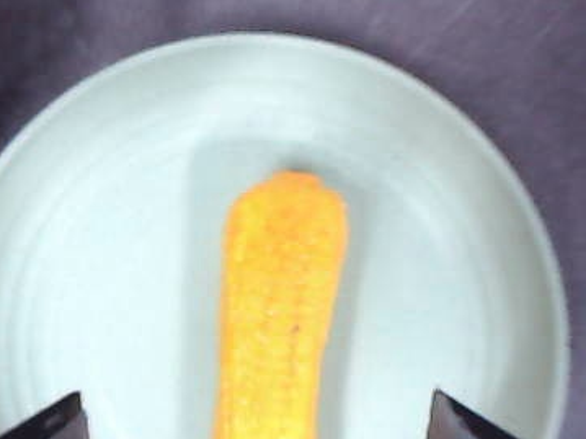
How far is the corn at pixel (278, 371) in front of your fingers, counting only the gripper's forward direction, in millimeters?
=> ~78 mm
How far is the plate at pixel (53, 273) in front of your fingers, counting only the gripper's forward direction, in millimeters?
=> ~121 mm
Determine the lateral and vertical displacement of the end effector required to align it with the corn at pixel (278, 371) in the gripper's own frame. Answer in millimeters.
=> 6 mm right and 36 mm down
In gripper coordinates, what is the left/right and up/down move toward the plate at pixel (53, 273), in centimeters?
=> 7.1 cm left and 2.1 cm down
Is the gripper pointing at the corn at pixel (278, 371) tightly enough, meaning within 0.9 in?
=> nope
